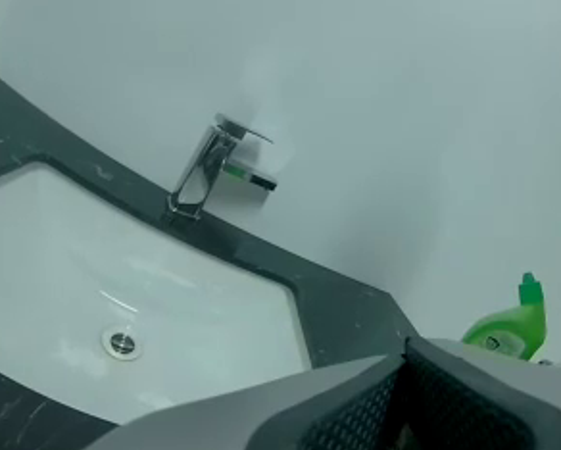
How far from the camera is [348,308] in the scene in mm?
521

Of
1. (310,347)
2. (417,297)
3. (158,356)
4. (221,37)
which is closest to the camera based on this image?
(158,356)

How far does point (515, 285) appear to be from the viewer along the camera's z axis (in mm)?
767

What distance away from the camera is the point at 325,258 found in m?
0.629

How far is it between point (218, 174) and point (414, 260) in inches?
19.19

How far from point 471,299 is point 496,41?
2.447 feet

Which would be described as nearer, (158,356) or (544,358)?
(158,356)

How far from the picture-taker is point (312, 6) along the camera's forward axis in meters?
0.431

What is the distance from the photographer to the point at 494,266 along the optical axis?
2.341ft

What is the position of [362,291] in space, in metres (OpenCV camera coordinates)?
(0.171, 0.149, 0.619)

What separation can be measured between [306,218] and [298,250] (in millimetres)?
73

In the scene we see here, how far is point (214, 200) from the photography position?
1.829ft

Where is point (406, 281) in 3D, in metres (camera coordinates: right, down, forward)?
(0.307, 0.151, 0.684)

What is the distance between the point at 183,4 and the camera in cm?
42.2

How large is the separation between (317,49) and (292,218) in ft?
1.043

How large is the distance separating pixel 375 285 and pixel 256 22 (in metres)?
0.604

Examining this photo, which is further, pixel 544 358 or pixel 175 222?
pixel 544 358

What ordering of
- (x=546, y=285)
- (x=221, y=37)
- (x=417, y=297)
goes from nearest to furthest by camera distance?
(x=221, y=37) < (x=417, y=297) < (x=546, y=285)

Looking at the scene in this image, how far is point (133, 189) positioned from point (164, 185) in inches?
2.54

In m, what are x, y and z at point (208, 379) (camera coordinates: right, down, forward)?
(-0.077, 0.147, 0.284)

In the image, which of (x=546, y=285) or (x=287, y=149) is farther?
(x=546, y=285)

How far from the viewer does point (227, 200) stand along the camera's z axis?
1.840 feet

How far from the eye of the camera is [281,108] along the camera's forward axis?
50.2 cm
